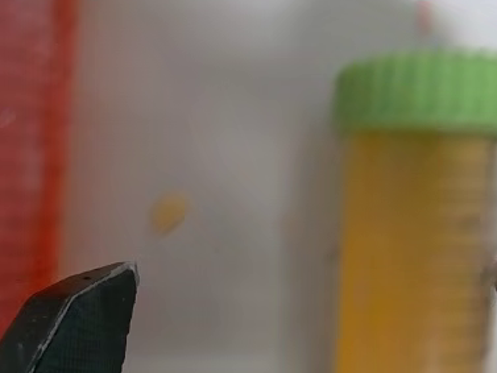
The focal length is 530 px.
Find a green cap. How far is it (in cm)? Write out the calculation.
Location: (429, 91)
Edges: (432, 130), (434, 50)
Size in the image = √((434 − 432)² + (130 − 50)²) = 80 px
True size ≈ 1.4 cm
Depth = focal length × true size / size in the image = 530 × 1.4 / 80 = 9.3 cm
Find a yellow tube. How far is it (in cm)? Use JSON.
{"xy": [419, 223], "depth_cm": 9.2}
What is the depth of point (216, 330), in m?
0.11
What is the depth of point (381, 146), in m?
0.09
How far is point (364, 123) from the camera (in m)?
0.09
